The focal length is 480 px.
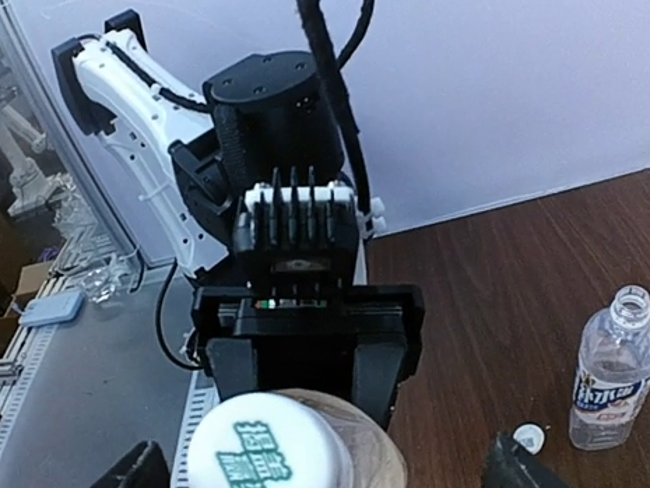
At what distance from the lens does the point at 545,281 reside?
55.9 centimetres

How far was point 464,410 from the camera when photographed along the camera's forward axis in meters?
0.47

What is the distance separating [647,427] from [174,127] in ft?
1.67

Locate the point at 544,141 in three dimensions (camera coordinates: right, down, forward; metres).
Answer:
(0.348, -0.158, 0.684)

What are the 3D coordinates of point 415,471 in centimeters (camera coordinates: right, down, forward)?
(9.0, 22.8, 43.2)

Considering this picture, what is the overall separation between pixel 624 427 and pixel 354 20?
1.827 ft

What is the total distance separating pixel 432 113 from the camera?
0.66 m

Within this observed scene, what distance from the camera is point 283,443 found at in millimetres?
80

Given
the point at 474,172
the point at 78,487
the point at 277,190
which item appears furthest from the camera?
the point at 474,172

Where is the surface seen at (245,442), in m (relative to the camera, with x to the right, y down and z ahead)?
(-0.014, 0.036, 0.081)

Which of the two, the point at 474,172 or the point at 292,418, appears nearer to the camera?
the point at 292,418

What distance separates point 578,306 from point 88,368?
0.71 metres

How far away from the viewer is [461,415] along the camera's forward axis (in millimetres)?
464

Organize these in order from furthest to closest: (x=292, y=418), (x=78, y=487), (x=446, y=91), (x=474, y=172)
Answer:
(x=474, y=172)
(x=446, y=91)
(x=78, y=487)
(x=292, y=418)

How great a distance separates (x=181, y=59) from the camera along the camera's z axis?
59.3 cm

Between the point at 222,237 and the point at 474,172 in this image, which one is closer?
the point at 222,237

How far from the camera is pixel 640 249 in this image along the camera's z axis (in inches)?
21.27

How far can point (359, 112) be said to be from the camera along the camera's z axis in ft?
2.13

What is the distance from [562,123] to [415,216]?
0.28 metres

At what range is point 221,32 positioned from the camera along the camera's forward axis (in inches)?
22.59

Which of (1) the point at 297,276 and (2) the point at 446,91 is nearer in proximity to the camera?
(1) the point at 297,276

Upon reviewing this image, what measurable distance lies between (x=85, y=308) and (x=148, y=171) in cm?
46.9

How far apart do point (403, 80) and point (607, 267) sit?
374 millimetres
